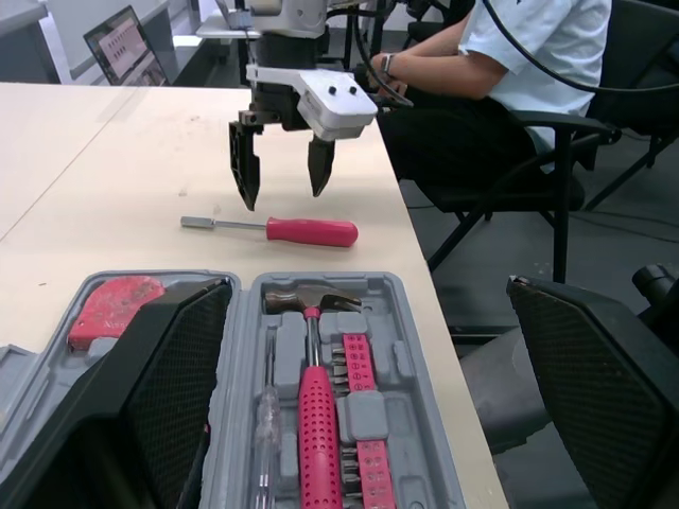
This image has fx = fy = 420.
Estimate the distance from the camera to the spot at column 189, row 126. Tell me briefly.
0.593 m.

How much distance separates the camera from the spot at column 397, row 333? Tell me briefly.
Its depth is about 0.305 m.

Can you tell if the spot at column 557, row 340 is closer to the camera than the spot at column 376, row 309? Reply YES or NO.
YES.

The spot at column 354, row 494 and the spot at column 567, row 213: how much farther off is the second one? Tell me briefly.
About 0.790 m.

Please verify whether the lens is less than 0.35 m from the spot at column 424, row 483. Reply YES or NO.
YES.

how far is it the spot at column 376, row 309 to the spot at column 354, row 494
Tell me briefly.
Roughly 0.140 m in a straight line.

